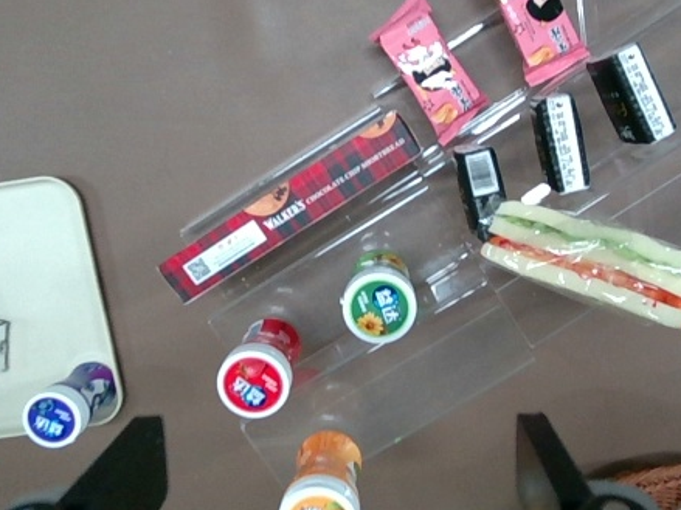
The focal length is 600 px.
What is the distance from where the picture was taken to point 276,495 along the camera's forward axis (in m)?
0.673

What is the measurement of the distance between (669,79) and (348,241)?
351 mm

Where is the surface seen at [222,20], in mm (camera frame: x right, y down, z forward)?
(-114, -228, 574)

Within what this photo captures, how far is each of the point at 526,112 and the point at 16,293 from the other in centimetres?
55.3

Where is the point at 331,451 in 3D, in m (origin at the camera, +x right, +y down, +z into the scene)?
(-0.006, 0.149, 0.465)

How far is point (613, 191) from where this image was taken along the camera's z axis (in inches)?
22.65

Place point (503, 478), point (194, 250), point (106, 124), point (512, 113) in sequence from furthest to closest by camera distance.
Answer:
point (503, 478) > point (106, 124) > point (512, 113) > point (194, 250)

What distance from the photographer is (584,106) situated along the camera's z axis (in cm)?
55.5

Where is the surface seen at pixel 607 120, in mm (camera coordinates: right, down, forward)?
(261, -132, 559)

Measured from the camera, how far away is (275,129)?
1.939 feet

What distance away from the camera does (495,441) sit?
0.640 meters

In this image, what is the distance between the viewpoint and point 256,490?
674 millimetres

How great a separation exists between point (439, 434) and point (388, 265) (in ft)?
0.857

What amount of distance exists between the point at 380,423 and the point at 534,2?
0.443 m

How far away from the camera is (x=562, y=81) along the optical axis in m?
0.495

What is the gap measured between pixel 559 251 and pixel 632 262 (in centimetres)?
4.8

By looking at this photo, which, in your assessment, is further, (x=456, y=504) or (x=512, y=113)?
(x=456, y=504)

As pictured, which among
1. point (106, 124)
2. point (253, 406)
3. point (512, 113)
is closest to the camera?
point (253, 406)

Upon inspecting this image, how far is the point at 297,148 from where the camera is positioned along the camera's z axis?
23.35 inches

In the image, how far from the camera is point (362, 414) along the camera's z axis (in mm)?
645

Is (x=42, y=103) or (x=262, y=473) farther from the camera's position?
(x=262, y=473)

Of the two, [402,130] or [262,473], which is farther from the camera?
[262,473]

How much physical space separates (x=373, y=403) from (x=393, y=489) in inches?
3.98
